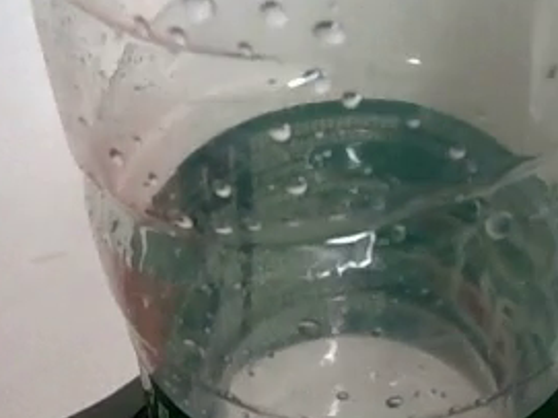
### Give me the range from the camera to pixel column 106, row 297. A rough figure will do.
around 254 millimetres

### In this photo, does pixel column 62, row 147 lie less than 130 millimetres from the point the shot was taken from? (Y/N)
N

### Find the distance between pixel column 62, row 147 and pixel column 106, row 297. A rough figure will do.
around 47 millimetres

